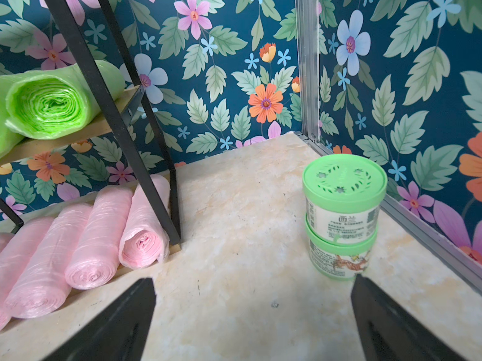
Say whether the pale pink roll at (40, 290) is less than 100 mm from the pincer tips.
No.
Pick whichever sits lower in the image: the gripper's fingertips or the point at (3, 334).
The point at (3, 334).
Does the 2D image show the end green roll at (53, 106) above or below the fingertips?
Above.
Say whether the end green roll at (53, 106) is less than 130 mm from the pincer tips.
No.
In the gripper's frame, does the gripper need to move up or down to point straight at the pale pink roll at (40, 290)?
Down.
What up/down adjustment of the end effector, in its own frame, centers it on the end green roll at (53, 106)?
56 mm up.
